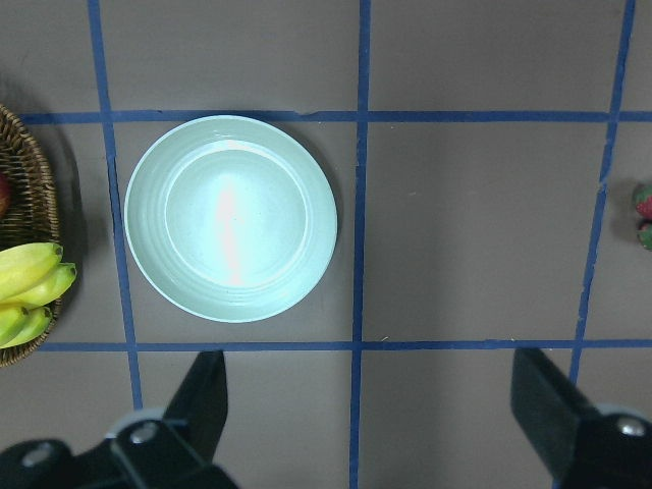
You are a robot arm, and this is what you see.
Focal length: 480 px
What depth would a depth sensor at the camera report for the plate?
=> 0.464 meters, roughly.
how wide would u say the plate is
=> Just about 0.198 meters.
